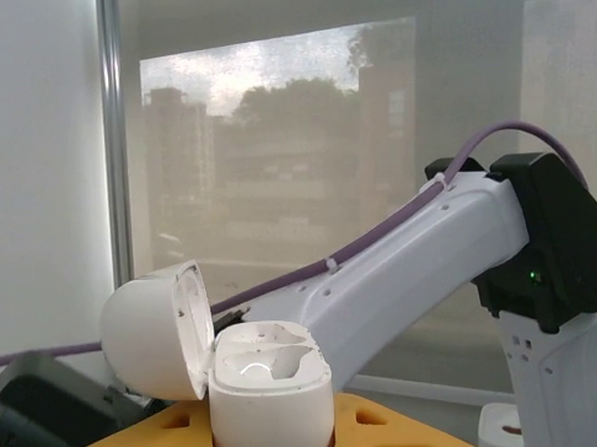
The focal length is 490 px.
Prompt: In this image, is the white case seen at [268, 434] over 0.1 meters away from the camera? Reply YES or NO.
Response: NO

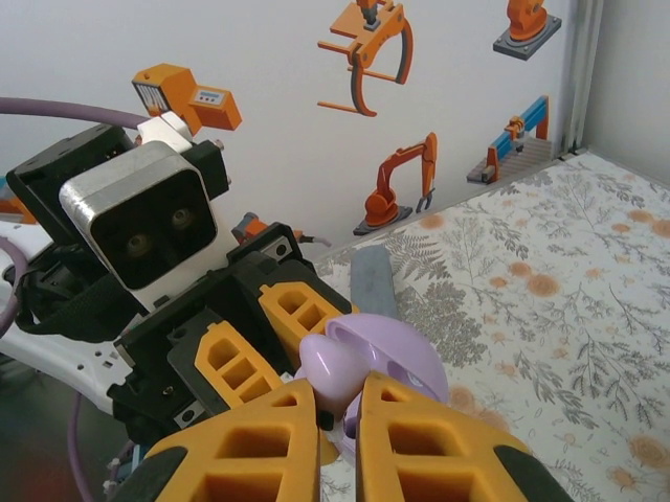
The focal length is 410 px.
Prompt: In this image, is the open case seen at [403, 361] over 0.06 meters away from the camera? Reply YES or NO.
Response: YES

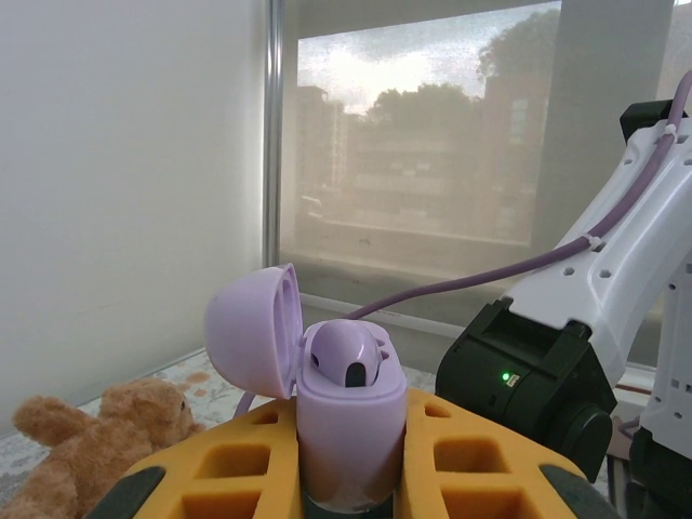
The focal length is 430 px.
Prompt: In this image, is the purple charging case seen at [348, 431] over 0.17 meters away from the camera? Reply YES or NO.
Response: NO

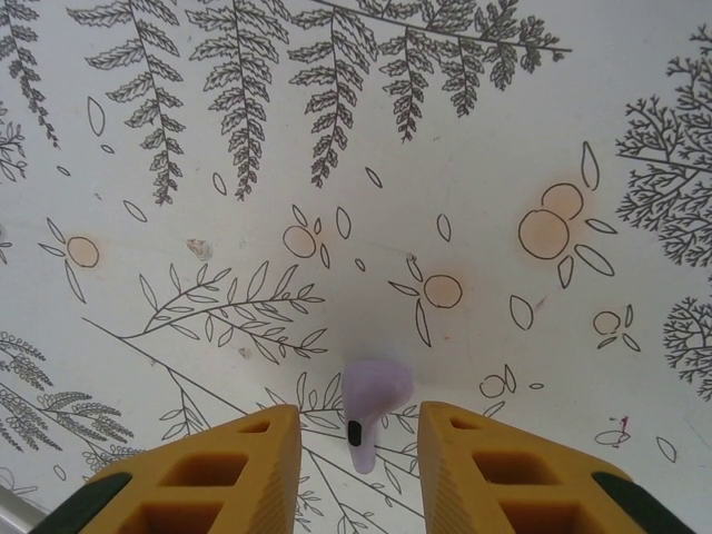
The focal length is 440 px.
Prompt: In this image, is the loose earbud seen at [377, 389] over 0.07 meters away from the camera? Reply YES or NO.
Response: YES

